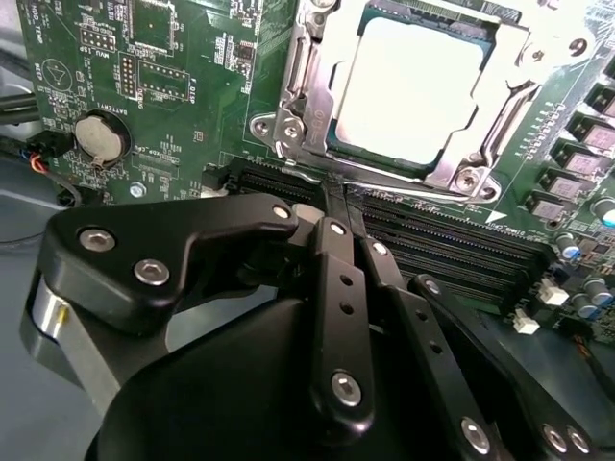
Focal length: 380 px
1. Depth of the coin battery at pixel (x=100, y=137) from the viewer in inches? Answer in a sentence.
It's about 6 inches away.
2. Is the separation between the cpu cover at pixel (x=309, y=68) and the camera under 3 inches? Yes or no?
no
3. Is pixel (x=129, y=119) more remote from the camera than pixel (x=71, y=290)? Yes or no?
yes
